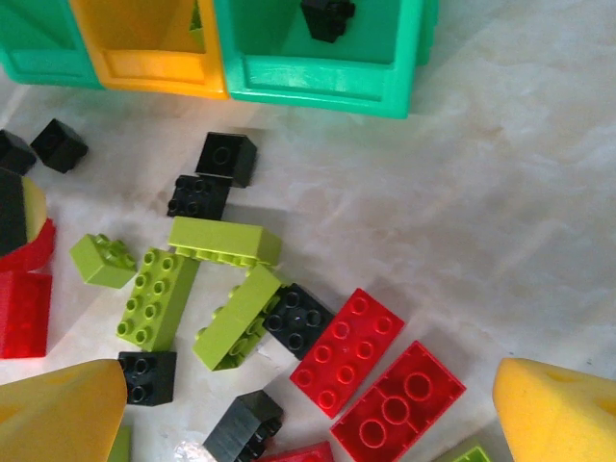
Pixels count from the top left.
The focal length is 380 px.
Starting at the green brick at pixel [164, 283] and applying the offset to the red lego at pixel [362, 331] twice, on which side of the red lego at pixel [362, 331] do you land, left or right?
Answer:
right
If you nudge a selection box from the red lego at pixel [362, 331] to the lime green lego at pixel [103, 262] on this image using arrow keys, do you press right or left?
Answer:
left
